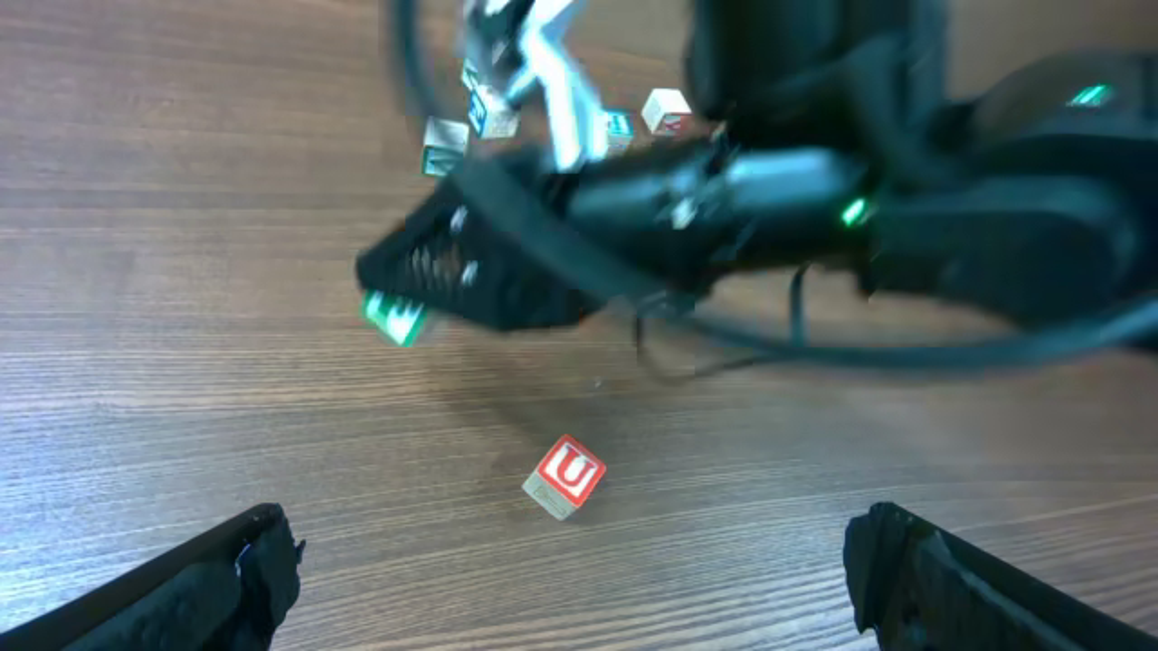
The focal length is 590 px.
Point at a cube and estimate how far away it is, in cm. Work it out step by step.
Position in the image: (565, 478)
Edges: (543, 506), (587, 451)
Apparent span = sqrt((587 - 543)^2 + (506 - 451)^2) = 70 px
Actual span ≈ 3.9 cm
Depth = focal length * actual span / apparent span = 590 * 3.9 / 70 = 32.9 cm
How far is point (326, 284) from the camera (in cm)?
35.4
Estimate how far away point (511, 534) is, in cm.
31.3
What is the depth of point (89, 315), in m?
0.300
